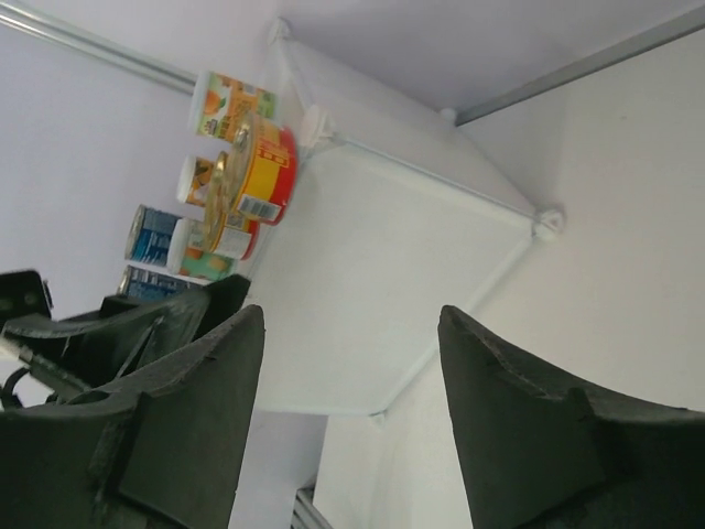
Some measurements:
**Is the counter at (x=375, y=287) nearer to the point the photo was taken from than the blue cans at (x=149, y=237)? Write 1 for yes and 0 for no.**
1

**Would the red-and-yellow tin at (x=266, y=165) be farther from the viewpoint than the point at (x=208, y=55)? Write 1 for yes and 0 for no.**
0

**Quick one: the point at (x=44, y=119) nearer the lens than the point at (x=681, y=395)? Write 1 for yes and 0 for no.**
0

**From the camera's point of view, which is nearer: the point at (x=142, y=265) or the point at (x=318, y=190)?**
the point at (x=318, y=190)

